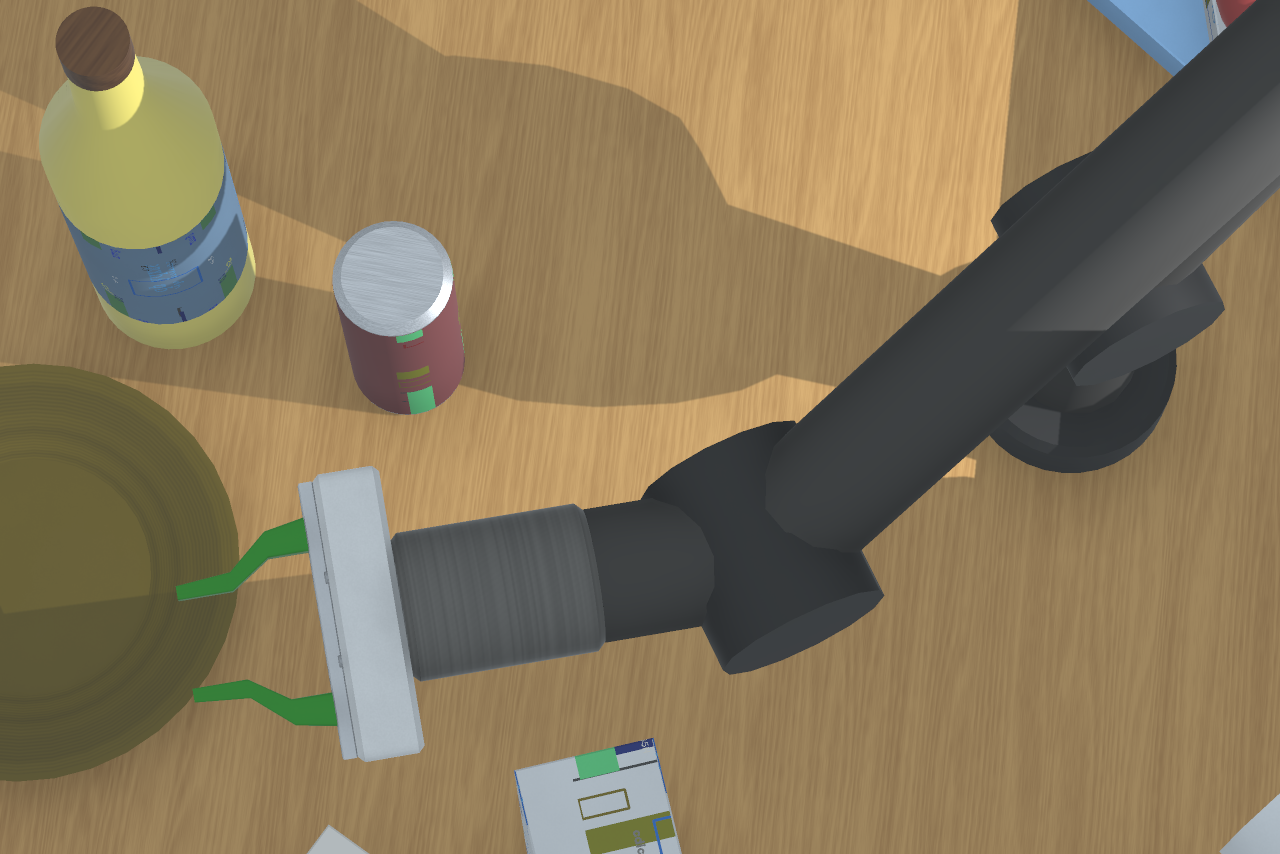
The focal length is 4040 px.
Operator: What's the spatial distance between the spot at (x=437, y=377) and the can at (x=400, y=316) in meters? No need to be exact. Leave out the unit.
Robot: 0.1
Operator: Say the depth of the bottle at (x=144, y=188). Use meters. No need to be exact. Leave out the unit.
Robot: 1.7
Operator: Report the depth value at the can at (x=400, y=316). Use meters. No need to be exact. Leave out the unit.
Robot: 1.8
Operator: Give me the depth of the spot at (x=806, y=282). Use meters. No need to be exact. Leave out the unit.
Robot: 1.9
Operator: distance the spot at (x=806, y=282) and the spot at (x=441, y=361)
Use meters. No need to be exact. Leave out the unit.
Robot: 0.2
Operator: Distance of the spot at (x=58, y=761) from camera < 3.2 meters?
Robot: yes
